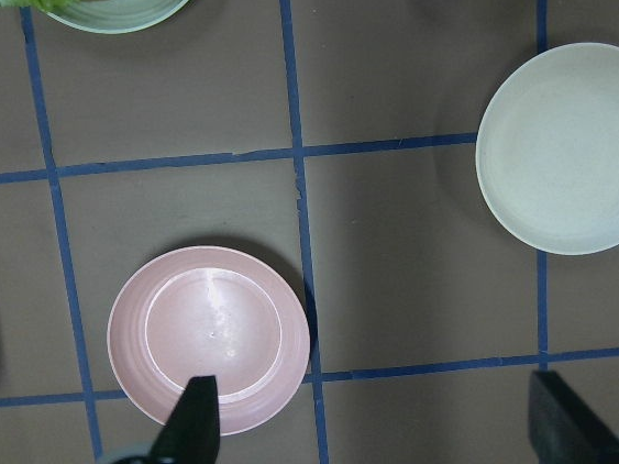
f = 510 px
**how much do we translate the arm in the plane perpendicular to the gripper's axis to target the cream plate at (579, 148)
Give it in m. Return JSON. Positive means right and down.**
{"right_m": 0.234, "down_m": -0.073}

**How far apart are the jaw tips and the pink plate at (209, 340) (m)? Return JSON.**
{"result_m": 0.410}

**Ignoring left-right and up-down, how far ahead of the fingers along the tool axis is the cream plate at (579, 148) (m)? Return JSON.**
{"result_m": 0.352}

